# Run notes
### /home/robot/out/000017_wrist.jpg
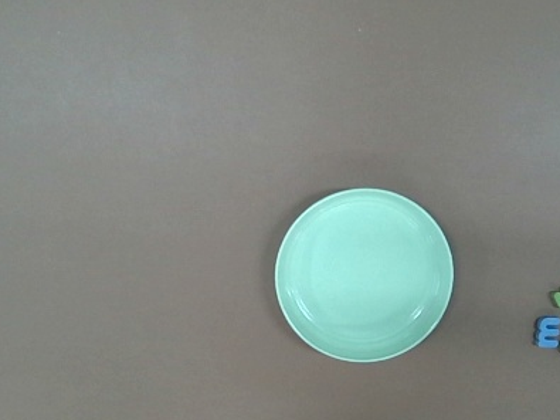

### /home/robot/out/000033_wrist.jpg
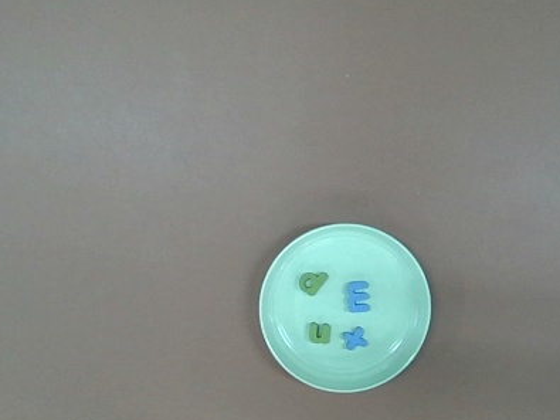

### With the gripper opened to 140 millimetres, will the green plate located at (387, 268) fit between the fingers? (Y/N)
N.

